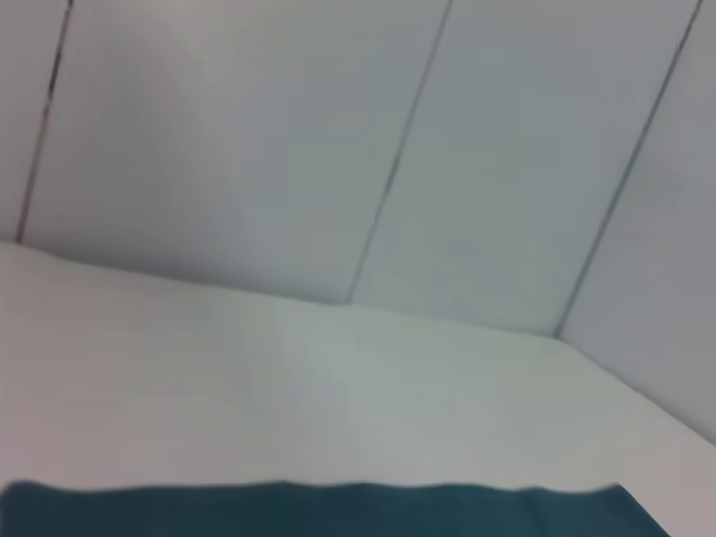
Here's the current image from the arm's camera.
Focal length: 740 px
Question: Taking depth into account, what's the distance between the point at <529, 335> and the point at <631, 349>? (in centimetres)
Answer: 14.4 centimetres.

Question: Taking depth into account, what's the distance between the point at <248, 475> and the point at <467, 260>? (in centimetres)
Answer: 59.0 centimetres.

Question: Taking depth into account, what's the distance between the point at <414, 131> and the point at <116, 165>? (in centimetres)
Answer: 35.9 centimetres.

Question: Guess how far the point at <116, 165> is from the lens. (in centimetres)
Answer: 80.4 centimetres.

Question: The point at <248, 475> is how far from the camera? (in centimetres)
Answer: 51.0 centimetres.

